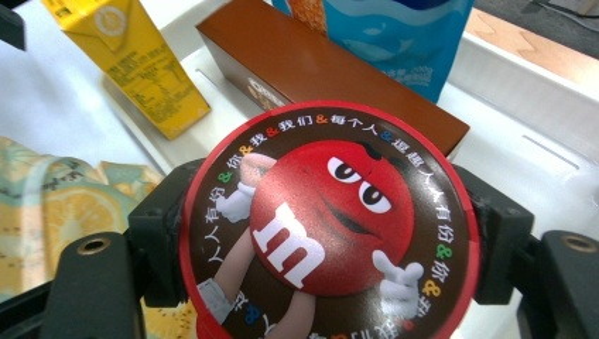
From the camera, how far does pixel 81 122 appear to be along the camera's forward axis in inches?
10.66

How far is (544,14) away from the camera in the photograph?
44.69 inches

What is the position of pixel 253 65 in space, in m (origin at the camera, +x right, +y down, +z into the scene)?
(-0.028, -0.065, 0.191)

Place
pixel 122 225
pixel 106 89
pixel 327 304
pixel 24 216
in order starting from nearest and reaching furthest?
pixel 327 304 < pixel 24 216 < pixel 122 225 < pixel 106 89

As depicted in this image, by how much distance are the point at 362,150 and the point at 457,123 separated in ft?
0.315

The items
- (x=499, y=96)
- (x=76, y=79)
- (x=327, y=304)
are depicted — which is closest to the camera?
(x=327, y=304)

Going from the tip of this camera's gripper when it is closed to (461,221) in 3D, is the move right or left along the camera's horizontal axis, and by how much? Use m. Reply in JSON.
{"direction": "right", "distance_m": 0.029}

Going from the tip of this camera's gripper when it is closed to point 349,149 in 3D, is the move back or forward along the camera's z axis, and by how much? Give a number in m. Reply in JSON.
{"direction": "back", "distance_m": 0.034}

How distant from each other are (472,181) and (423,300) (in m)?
0.037

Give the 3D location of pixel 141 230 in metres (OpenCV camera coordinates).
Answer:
(-0.035, 0.014, 0.068)

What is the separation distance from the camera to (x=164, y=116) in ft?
0.716

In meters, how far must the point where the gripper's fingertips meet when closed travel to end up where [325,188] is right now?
0.038

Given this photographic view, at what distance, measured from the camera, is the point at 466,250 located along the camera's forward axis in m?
0.068

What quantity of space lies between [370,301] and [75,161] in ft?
0.610

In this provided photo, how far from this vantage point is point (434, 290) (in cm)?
6.5

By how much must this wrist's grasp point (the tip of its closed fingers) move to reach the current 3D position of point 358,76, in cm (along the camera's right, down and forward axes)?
(2.5, -5.9, 6.1)

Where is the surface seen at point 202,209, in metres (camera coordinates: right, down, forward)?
(-0.023, 0.010, 0.074)

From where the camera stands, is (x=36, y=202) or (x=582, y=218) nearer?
(x=36, y=202)

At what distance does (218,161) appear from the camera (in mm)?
79

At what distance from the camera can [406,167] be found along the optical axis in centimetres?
7.6

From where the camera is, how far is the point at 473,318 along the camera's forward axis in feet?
0.523

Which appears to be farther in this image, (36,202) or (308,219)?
(36,202)

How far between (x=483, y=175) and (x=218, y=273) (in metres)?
0.185

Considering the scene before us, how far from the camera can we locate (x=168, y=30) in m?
0.259

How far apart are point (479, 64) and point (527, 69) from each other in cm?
2.9

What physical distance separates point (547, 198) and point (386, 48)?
5.16 inches

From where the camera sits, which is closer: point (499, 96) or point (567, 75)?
point (499, 96)
